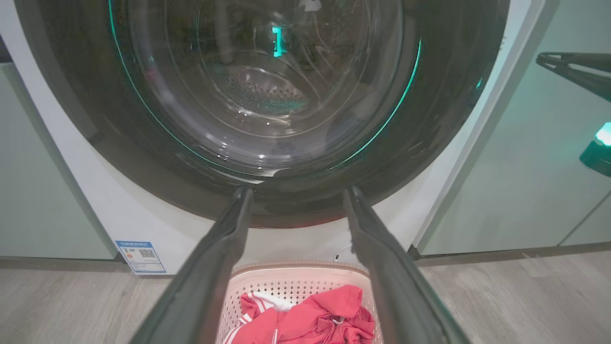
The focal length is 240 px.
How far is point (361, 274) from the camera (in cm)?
42.1
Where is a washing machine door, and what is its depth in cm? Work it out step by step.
Position in the image: (429, 144)
Opposite edges: (68, 114), (469, 114)
Size in pixels = 469 - 68 = 401 px
Actual size ≈ 47.0 cm
Depth = focal length × actual size / size in pixels = 240 × 47.0 / 401 = 28.1 cm
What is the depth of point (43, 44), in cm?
21.9
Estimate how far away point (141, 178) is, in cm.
31.7
